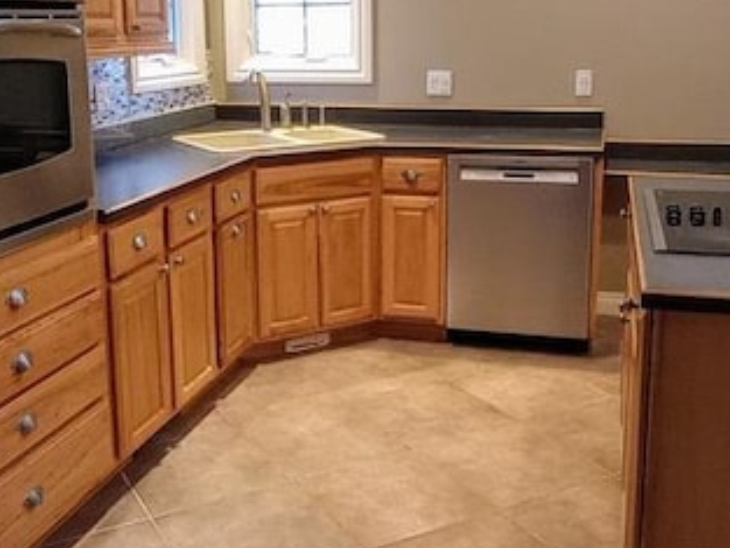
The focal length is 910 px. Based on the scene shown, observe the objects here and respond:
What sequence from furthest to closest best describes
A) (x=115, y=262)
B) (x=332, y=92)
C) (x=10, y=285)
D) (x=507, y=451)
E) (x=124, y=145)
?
(x=332, y=92) → (x=124, y=145) → (x=507, y=451) → (x=115, y=262) → (x=10, y=285)

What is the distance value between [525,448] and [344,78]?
2.06m

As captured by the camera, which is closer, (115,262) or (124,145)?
(115,262)

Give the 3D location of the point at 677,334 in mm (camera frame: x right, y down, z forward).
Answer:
(588, 111, 1769)

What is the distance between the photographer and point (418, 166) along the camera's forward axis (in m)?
3.87

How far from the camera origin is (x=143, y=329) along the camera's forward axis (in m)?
2.83

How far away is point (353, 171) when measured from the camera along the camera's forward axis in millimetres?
3861

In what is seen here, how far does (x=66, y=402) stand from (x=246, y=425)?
0.96m

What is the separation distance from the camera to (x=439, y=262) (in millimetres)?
3962

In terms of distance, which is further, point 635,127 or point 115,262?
point 635,127

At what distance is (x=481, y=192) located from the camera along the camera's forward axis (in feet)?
12.5

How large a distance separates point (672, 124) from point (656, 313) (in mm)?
2566

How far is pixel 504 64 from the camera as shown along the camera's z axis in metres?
4.18

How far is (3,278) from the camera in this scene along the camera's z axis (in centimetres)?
211

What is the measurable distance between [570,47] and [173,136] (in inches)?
72.0

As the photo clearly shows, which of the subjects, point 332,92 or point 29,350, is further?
point 332,92

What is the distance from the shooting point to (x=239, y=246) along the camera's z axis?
3.55m

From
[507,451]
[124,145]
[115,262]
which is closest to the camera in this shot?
[115,262]

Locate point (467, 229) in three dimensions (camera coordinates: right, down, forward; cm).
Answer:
(43, -19, 387)

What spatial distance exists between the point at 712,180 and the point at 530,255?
116 centimetres

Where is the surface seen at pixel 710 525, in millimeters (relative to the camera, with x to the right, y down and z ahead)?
(672, 488, 1861)

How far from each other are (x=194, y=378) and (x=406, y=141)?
1403 mm

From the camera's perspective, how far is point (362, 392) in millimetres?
3570
